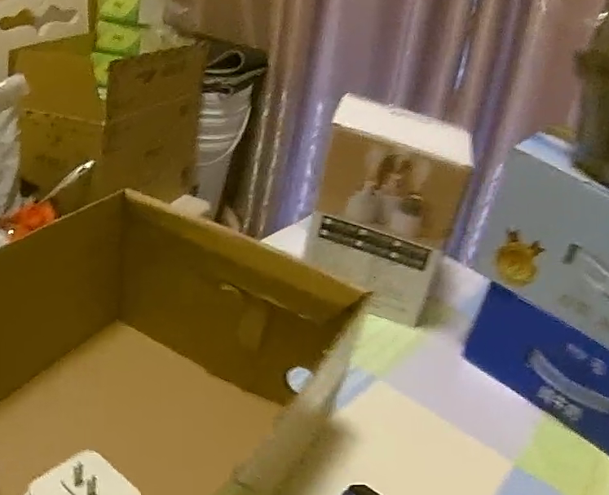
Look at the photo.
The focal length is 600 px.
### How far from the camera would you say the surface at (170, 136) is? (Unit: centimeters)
About 139 centimeters

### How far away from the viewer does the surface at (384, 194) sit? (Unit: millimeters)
About 564 millimeters

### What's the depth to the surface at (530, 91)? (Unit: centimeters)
About 140 centimeters

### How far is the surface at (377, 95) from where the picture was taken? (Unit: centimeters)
About 164 centimeters

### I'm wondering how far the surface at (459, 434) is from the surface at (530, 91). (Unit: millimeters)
About 1130 millimeters

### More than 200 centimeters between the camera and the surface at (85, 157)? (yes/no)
No

